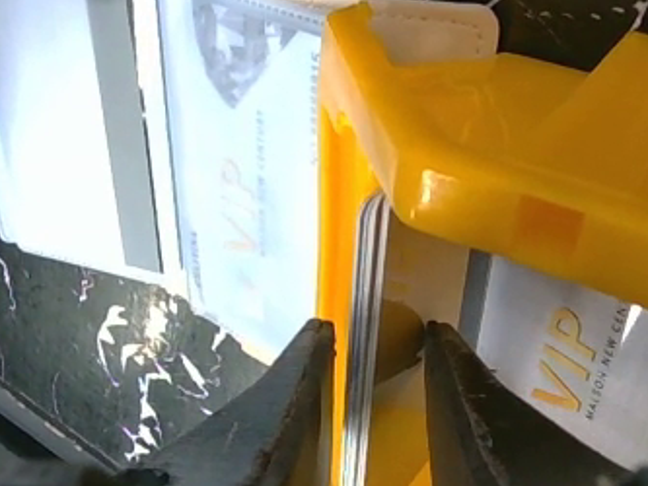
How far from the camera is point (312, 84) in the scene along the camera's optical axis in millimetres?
154

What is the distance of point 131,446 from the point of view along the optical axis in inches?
11.78

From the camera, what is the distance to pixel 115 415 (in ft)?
0.965

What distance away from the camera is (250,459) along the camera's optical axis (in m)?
0.082

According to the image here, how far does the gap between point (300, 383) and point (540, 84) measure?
6.5cm

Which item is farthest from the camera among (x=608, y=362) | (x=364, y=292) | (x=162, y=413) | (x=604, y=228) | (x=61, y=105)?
(x=162, y=413)

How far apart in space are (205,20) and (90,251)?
9.3 centimetres

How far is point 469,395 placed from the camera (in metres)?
0.101

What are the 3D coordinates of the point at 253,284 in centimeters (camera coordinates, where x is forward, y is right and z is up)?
(19.6, -1.7, -1.1)

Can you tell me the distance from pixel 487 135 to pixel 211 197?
106 millimetres

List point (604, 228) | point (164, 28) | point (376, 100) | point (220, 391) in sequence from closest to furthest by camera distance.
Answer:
point (604, 228), point (376, 100), point (164, 28), point (220, 391)

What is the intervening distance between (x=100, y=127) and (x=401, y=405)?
113 mm

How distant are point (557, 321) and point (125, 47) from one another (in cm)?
12.1

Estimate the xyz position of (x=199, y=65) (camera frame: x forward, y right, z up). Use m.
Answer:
(0.176, -0.028, 0.041)

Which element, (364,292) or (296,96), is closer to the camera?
(364,292)

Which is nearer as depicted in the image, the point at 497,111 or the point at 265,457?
the point at 265,457

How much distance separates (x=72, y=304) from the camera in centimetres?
27.4

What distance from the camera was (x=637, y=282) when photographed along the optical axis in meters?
0.073

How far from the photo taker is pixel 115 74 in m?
0.195

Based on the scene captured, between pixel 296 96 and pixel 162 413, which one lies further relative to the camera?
pixel 162 413

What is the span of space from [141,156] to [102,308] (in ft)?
0.263

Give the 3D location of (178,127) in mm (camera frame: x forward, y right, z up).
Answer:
(191, -35, 28)

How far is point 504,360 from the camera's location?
6.67 inches
